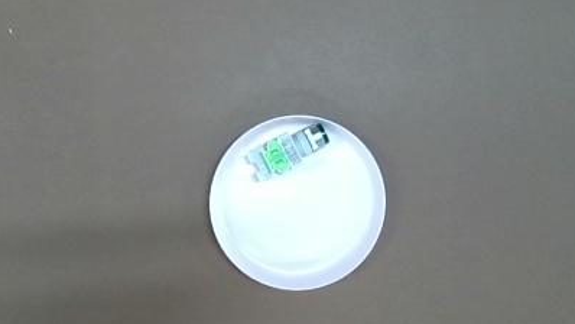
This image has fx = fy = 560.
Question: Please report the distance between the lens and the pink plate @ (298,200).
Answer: Its depth is about 0.600 metres.

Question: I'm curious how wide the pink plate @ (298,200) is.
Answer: It's about 0.187 metres across.

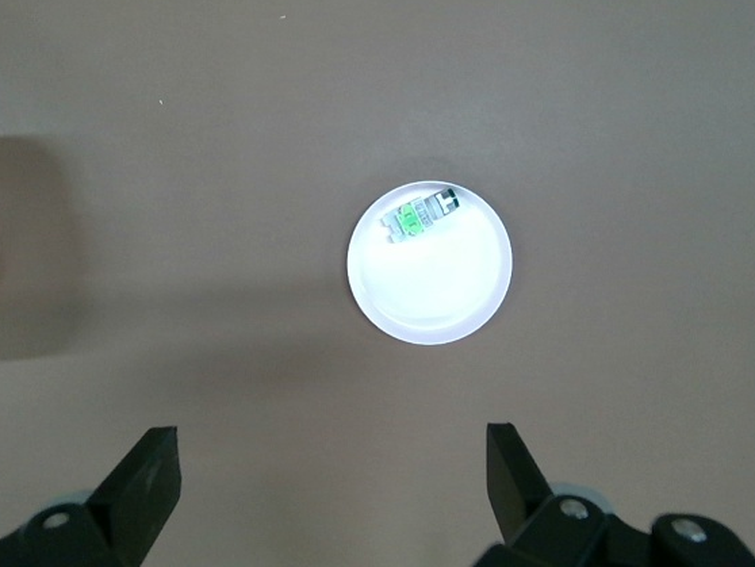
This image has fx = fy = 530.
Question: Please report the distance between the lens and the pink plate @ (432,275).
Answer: Its depth is about 0.601 metres.

